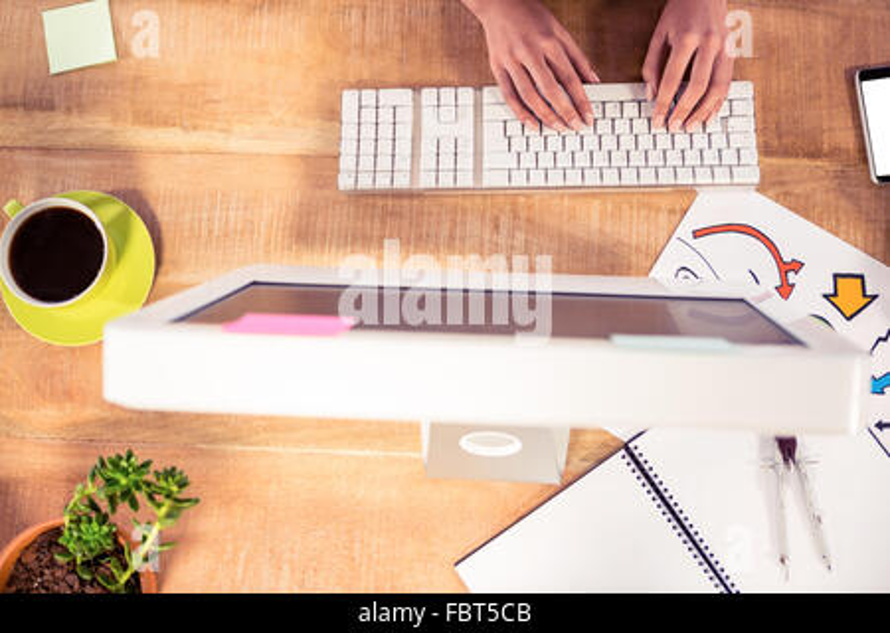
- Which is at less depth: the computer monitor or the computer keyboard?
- the computer monitor
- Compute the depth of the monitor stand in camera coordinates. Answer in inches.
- 31.1in
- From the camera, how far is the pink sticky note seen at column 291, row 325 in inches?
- 20.5in
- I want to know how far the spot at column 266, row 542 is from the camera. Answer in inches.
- 33.4in
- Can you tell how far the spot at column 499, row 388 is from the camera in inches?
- 19.8in
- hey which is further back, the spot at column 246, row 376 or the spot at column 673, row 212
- the spot at column 673, row 212
